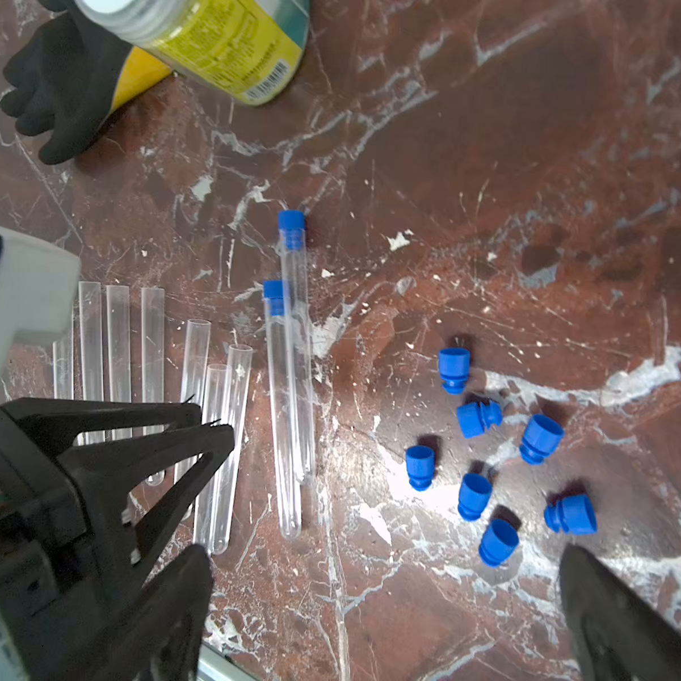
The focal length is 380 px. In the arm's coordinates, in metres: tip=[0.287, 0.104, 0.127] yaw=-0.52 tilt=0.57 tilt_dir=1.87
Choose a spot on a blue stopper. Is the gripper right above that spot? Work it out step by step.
Blue stopper: pixel (543, 433)
Going straight down, the gripper lands at: (475, 434)
Error right in the picture ≈ 0.032 m
Error up in the picture ≈ 0.005 m
Picture right, in the arm's axes = (cos(yaw), sin(yaw)) = (cos(-0.52), sin(-0.52)) = (0.868, -0.497)
Picture up, in the arm's axes = (-sin(yaw), cos(yaw)) = (0.497, 0.868)
Move = error right × picture right + error up × picture up = 0.032 × (0.868, -0.497) + 0.005 × (0.497, 0.868) = (0.030, -0.012) m
Target = tip + move = (0.287, 0.104) + (0.030, -0.012) = (0.317, 0.092) m
Length of the move = √(0.030² + (-0.012)²) = 0.032 m
Lined up (within 0.02 m)? 0.032 ≥ 0.02, so no
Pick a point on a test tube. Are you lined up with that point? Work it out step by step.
Test tube: pixel (241, 353)
Going straight down, the gripper lands at: (475, 434)
Error right in the picture ≈ -0.167 m
Error up in the picture ≈ 0.028 m
Picture right, in the arm's axes = (cos(yaw), sin(yaw)) = (cos(-0.52), sin(-0.52)) = (0.868, -0.497)
Picture up, in the arm's axes = (-sin(yaw), cos(yaw)) = (0.497, 0.868)
Move = error right × picture right + error up × picture up = -0.167 × (0.868, -0.497) + 0.028 × (0.497, 0.868) = (-0.131, 0.107) m
Target = tip + move = (0.287, 0.104) + (-0.131, 0.107) = (0.156, 0.211) m
Length of the move = √((-0.131)² + 0.107²) = 0.169 m
Lined up (within 0.02 m)? 0.169 ≥ 0.02, so no
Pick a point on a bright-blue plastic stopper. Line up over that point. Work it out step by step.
Bright-blue plastic stopper: pixel (570, 514)
Going straight down, the gripper lands at: (475, 434)
Error right in the picture ≈ 0.044 m
Error up in the picture ≈ -0.029 m
Picture right, in the arm's axes = (cos(yaw), sin(yaw)) = (cos(-0.52), sin(-0.52)) = (0.868, -0.497)
Picture up, in the arm's axes = (-sin(yaw), cos(yaw)) = (0.497, 0.868)
Move = error right × picture right + error up × picture up = 0.044 × (0.868, -0.497) + (-0.029) × (0.497, 0.868) = (0.024, -0.047) m
Target = tip + move = (0.287, 0.104) + (0.024, -0.047) = (0.311, 0.057) m
Length of the move = √(0.024² + (-0.047)²) = 0.053 m
Lined up to begin with (within 0.02 m)? 0.053 ≥ 0.02, so no
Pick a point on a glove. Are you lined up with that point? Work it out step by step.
Glove: pixel (74, 74)
Going straight down, the gripper lands at: (475, 434)
Error right in the picture ≈ -0.308 m
Error up in the picture ≈ 0.222 m
Picture right, in the arm's axes = (cos(yaw), sin(yaw)) = (cos(-0.52), sin(-0.52)) = (0.868, -0.497)
Picture up, in the arm's axes = (-sin(yaw), cos(yaw)) = (0.497, 0.868)
Move = error right × picture right + error up × picture up = -0.308 × (0.868, -0.497) + 0.222 × (0.497, 0.868) = (-0.157, 0.346) m
Target = tip + move = (0.287, 0.104) + (-0.157, 0.346) = (0.130, 0.450) m
Length of the move = √((-0.157)² + 0.346²) = 0.380 m
Lined up (within 0.02 m)? 0.380 ≥ 0.02, so no
